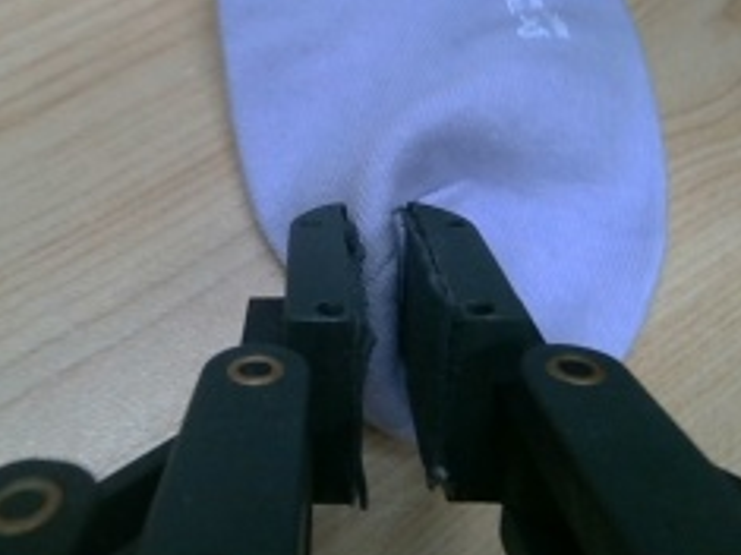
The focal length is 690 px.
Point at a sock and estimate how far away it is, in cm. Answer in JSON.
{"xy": [436, 80], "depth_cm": 10.6}
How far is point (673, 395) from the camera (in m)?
0.11
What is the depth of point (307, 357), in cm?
7.5
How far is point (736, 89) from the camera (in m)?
0.13
